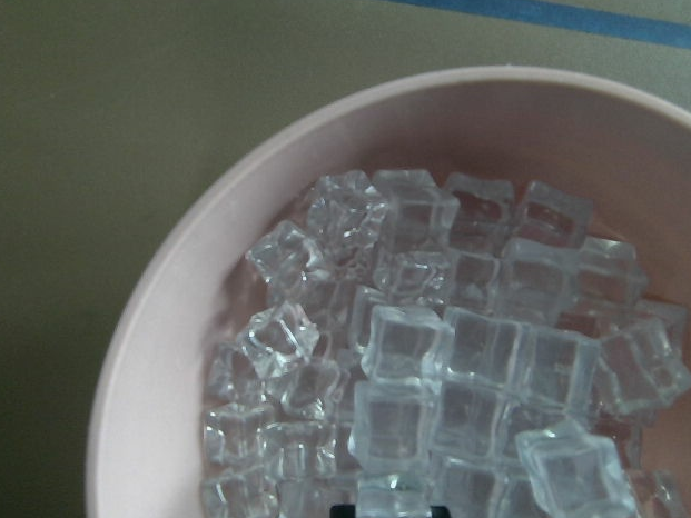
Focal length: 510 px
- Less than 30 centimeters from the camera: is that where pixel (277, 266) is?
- Yes
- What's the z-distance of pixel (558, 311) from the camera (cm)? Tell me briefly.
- Approximately 16.9 centimeters.
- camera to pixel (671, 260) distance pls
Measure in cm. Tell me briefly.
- 17.1 centimeters.
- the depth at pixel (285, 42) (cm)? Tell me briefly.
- The depth is 21.7 centimeters.
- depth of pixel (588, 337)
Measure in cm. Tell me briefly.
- That's 17.0 centimeters.
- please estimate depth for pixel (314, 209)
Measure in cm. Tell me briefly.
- Approximately 16.4 centimeters.
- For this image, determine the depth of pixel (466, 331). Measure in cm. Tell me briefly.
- Roughly 16.7 centimeters.
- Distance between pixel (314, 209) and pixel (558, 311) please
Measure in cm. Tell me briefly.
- Roughly 8.7 centimeters.
